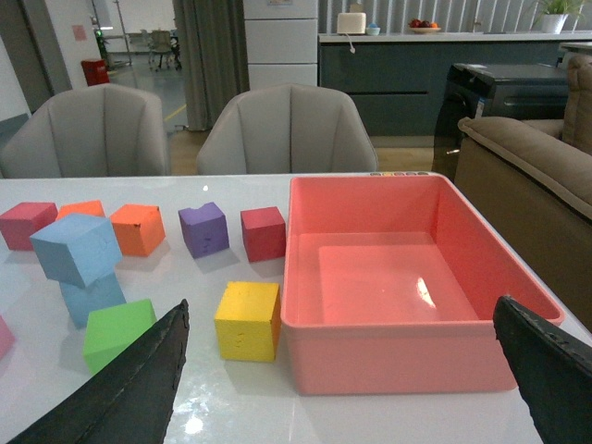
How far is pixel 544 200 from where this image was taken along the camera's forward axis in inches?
44.74

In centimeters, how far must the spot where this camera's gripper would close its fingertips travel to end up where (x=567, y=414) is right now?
5.7

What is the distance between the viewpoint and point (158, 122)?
3.345ft

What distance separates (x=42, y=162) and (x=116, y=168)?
0.202 meters

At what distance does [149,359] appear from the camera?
7.7cm

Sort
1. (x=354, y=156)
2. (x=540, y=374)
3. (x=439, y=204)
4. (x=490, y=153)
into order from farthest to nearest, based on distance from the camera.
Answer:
1. (x=490, y=153)
2. (x=354, y=156)
3. (x=439, y=204)
4. (x=540, y=374)

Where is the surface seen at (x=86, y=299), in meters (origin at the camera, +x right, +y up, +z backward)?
(-0.252, -0.088, -0.439)

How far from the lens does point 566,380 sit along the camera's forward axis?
0.075 metres

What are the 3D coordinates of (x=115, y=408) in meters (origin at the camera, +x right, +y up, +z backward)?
(-0.033, -0.033, -0.067)

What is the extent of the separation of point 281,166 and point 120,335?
30.80 inches

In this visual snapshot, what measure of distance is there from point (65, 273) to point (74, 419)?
0.420m

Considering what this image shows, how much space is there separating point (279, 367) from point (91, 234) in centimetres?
25.8

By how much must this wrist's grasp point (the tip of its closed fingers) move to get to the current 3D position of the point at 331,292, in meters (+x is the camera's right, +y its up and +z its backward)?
(0.040, -0.069, -0.406)

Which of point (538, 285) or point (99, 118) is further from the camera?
point (99, 118)

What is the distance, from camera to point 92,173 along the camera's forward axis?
1092 mm

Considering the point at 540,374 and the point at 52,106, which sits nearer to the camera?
the point at 540,374

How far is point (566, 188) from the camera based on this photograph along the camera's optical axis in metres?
1.042

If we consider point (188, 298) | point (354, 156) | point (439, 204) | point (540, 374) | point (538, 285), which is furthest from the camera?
point (354, 156)

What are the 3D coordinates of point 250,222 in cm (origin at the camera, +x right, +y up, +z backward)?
(-6.9, 0.6, -55.4)

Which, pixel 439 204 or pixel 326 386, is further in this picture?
pixel 439 204

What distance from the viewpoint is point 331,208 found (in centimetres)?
61.8

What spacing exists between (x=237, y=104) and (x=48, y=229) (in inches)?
27.95

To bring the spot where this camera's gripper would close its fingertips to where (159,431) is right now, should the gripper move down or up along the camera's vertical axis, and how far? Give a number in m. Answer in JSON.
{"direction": "down", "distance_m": 0.024}

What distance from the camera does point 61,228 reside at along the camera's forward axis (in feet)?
1.367

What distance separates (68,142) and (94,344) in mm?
928

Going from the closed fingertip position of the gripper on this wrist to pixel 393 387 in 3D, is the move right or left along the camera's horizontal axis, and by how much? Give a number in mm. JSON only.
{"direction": "right", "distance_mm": 87}

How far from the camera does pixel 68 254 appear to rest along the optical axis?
395 millimetres
